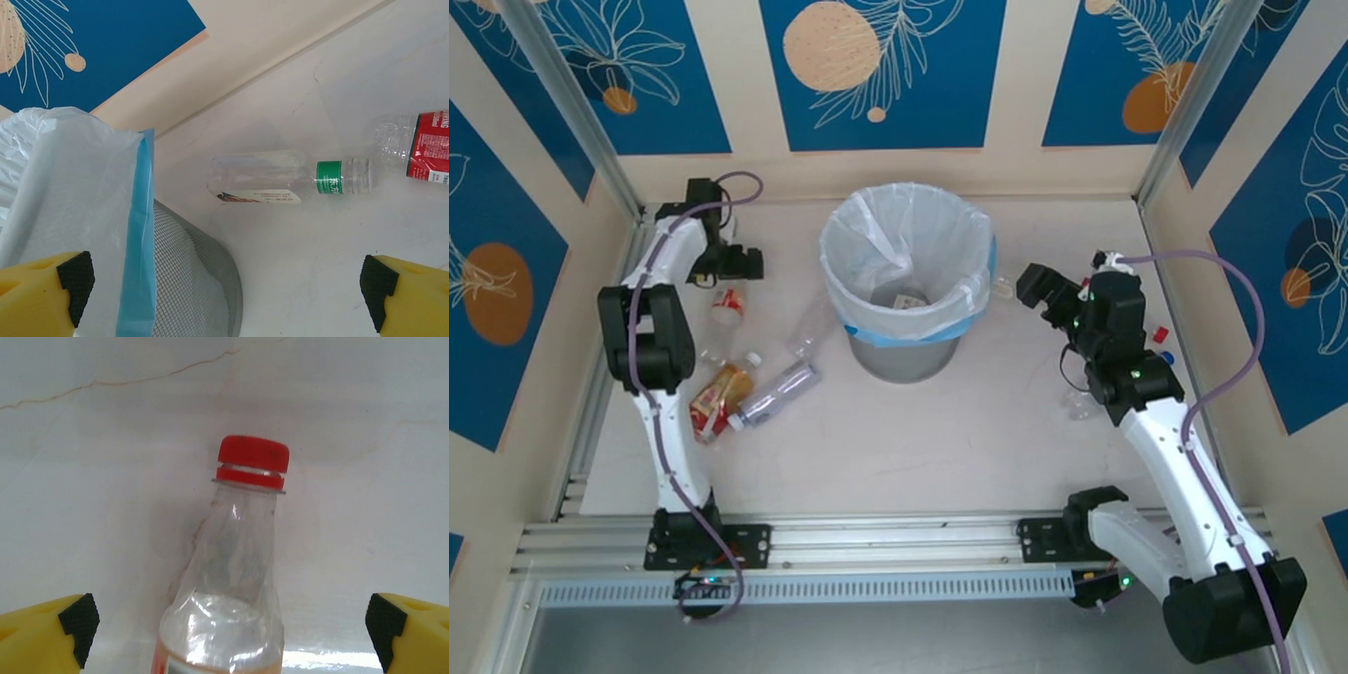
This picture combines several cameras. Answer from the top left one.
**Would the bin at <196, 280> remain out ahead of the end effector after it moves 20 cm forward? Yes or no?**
No.

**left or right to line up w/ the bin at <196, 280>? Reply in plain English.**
The side of the gripper that the bin at <196, 280> is on is the left.

